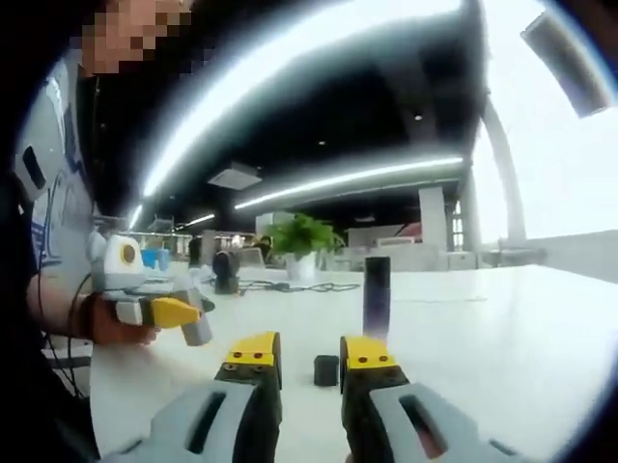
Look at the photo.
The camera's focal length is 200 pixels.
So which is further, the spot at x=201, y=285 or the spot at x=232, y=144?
the spot at x=232, y=144

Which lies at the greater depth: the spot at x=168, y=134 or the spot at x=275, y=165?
the spot at x=275, y=165

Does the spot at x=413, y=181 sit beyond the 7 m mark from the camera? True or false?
false

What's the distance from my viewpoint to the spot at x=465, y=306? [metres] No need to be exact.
0.3 m

